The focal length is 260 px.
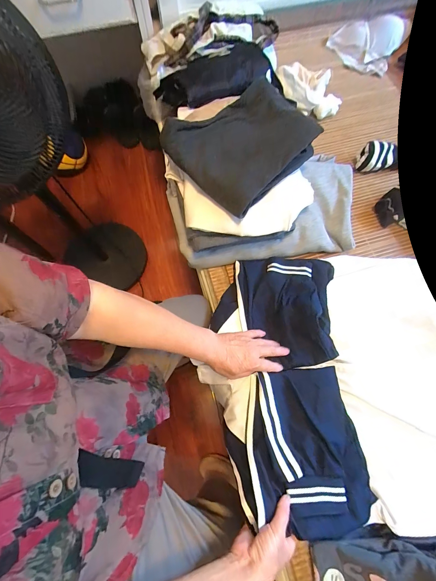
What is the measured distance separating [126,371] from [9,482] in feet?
0.860

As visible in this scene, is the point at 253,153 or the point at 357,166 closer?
the point at 253,153

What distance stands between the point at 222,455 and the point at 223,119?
0.915m

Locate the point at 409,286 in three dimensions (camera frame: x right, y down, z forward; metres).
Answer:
(0.425, -0.008, 0.574)

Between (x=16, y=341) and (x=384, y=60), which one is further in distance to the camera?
(x=384, y=60)

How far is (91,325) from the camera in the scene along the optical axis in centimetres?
32.1

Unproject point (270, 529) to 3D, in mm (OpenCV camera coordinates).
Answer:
(76, 344, 373)

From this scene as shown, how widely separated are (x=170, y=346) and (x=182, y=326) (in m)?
0.034

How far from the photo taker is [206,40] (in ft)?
2.115

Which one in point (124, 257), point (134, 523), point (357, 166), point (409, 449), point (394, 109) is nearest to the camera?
point (134, 523)

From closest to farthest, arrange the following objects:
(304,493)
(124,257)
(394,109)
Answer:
(304,493) → (394,109) → (124,257)

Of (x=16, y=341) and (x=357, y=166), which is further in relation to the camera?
(x=357, y=166)

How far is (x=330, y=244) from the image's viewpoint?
598 mm

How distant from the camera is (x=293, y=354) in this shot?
509 mm

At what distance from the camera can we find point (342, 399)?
49.6 cm

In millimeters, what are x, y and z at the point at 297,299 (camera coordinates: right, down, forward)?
(165, 19, 539)

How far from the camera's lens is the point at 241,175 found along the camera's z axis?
462 mm

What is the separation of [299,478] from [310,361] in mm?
195

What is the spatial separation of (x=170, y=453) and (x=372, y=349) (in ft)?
2.371

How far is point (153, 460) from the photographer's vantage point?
430mm

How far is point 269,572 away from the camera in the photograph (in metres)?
0.339

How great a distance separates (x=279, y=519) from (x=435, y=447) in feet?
1.034

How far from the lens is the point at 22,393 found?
0.218m
